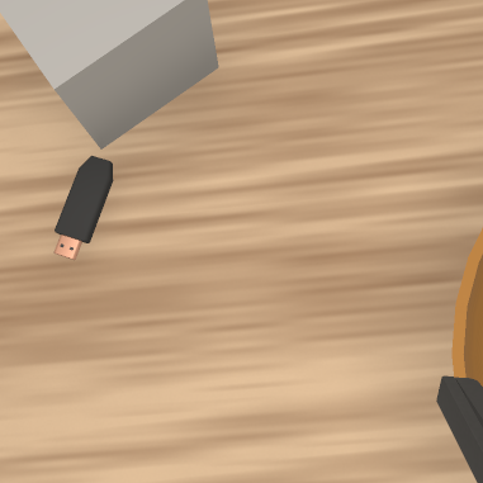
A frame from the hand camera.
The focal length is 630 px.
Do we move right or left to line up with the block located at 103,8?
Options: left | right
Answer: left
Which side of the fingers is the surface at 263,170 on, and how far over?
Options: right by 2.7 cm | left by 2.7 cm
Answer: right by 2.7 cm
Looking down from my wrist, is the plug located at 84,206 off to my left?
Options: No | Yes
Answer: Yes
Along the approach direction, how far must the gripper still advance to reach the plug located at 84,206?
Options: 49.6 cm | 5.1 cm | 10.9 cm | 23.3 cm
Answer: 10.9 cm
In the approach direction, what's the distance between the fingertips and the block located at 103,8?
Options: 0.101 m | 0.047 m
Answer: 0.101 m
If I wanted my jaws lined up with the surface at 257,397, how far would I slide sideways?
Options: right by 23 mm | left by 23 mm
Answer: right by 23 mm
